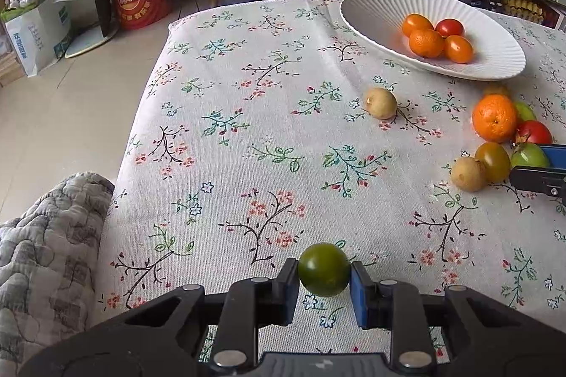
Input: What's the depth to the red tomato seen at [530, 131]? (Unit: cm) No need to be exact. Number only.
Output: 22
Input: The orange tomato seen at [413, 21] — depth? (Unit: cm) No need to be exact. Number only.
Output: 30
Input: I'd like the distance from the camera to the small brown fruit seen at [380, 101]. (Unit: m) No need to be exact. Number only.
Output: 0.24
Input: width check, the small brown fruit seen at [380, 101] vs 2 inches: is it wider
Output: no
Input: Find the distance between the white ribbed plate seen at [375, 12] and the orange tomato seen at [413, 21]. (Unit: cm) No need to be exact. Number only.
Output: 5
